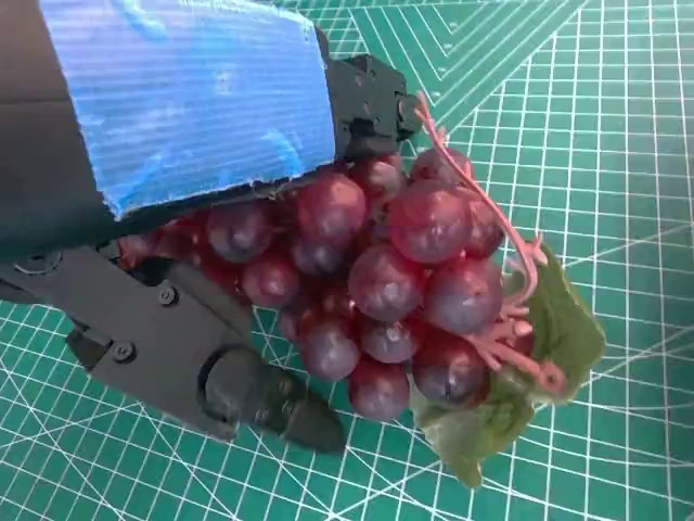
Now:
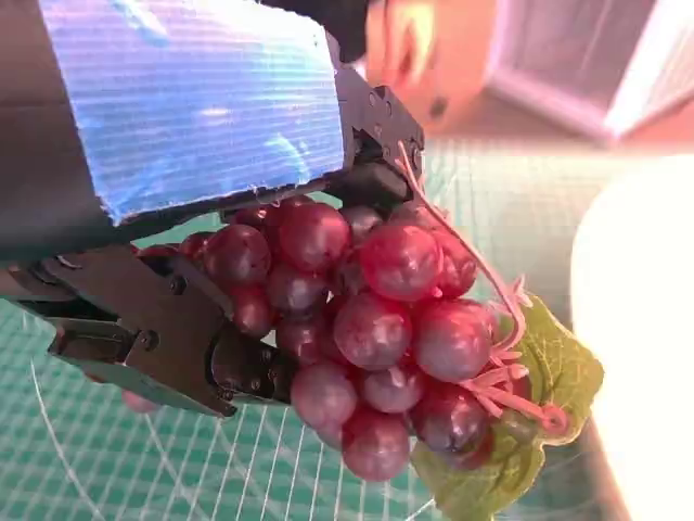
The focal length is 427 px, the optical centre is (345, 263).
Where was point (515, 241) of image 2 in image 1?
[671, 74]
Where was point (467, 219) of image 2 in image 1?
[594, 48]
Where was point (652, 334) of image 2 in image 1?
out of view
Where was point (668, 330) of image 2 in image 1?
out of view
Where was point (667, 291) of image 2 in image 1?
out of view
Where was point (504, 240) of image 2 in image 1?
[652, 74]
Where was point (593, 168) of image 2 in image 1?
out of view
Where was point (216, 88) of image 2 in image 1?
moved
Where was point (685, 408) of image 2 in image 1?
out of view
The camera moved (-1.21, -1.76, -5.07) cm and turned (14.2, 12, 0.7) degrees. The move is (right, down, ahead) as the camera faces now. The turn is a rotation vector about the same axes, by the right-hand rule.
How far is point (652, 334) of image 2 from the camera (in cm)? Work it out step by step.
Same point in image 1: out of view, so can't triangulate
Estimated depth ≈ 20.8 cm
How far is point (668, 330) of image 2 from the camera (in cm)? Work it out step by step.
Same point in image 1: out of view, so can't triangulate
Estimated depth ≈ 20.9 cm
